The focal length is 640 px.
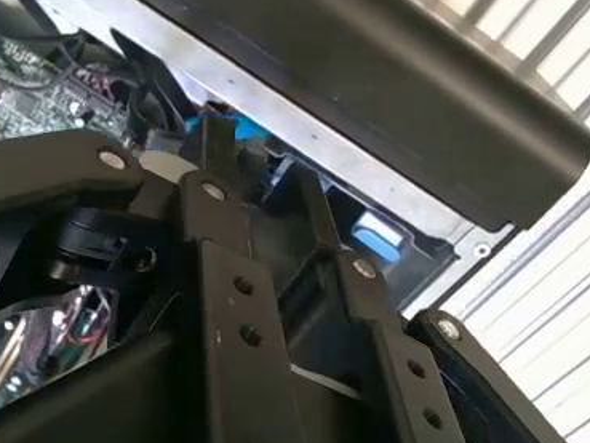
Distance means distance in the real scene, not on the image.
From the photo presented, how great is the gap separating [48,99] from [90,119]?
2.6 cm

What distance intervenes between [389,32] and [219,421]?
12.5 centimetres

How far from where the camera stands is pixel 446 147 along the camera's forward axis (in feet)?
0.586

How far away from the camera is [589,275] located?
1.284 feet

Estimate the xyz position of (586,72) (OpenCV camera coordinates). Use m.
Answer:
(0.147, -0.076, 0.331)

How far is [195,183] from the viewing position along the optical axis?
12.2 centimetres

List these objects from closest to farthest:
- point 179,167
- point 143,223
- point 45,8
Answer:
point 143,223 → point 179,167 → point 45,8

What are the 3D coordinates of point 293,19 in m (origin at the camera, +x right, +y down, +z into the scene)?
(-0.001, -0.053, 0.165)

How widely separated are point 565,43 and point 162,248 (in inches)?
11.00

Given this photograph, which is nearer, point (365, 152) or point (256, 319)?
point (256, 319)

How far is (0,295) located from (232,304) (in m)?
0.042

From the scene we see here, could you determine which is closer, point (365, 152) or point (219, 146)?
point (219, 146)

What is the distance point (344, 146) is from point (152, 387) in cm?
11.5

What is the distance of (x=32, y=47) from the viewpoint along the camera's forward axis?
1.089ft

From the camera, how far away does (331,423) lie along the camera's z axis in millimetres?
90

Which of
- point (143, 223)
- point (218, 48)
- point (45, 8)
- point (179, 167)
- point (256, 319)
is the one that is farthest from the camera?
point (45, 8)

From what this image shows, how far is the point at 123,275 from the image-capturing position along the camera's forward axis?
115 mm

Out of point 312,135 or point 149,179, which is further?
point 312,135

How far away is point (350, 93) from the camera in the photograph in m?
0.172

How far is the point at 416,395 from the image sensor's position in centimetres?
9.3

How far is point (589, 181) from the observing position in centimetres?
36.2

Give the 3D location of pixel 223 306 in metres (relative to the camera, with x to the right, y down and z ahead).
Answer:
(-0.010, 0.012, 0.088)

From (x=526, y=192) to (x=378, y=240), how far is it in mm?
46
